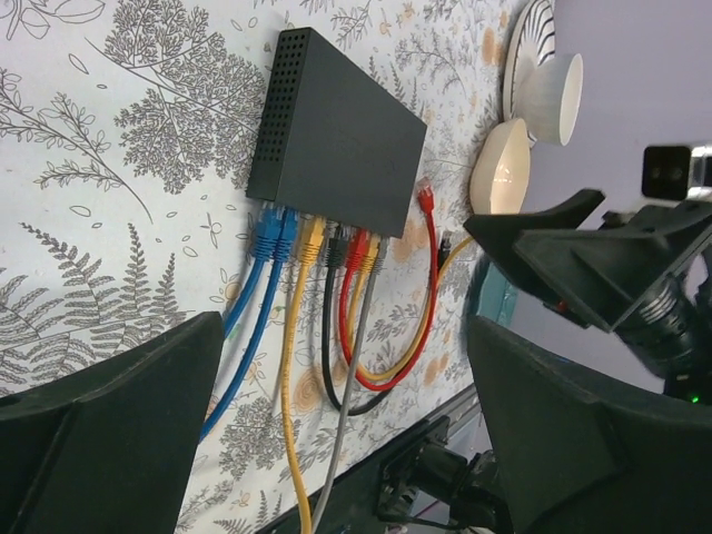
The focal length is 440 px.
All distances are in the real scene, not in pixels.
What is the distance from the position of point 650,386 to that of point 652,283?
20.18 inches

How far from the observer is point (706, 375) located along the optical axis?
0.32 metres

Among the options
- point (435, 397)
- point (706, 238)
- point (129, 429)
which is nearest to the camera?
point (129, 429)

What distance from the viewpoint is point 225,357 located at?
0.27 meters

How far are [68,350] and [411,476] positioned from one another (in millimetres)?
477

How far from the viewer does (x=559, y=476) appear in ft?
0.28

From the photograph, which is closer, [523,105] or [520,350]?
[520,350]

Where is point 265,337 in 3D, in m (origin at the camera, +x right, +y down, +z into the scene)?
(-0.056, 0.045, 0.299)

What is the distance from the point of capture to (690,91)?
62.3 cm

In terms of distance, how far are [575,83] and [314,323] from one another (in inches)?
19.93

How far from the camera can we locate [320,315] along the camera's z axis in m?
0.35

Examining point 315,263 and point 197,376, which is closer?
point 197,376

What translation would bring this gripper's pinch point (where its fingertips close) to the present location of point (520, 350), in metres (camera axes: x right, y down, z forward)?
(0.044, 0.002, -0.042)

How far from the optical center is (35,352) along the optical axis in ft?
0.60

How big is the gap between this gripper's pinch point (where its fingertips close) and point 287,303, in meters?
0.17

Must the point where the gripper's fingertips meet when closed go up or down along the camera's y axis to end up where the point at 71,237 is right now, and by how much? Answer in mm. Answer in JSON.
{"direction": "up", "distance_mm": 32}

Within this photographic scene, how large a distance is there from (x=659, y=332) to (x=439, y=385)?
0.34 metres

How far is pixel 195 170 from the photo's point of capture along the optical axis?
229 mm

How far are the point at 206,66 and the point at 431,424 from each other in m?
0.53

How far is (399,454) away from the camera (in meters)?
0.53

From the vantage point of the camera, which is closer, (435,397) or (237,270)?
(237,270)

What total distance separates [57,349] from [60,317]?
0.01 m

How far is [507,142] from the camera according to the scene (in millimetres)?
556

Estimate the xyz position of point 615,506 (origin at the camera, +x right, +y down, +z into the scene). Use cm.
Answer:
(4.3, 3.7, 6.8)

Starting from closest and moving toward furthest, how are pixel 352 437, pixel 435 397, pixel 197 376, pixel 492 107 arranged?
pixel 197 376 → pixel 352 437 → pixel 492 107 → pixel 435 397

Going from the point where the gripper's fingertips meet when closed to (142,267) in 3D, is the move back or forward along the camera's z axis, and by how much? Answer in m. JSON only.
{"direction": "forward", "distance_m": 0.067}

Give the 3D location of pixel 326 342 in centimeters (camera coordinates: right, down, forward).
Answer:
(-1.6, 5.4, 33.2)
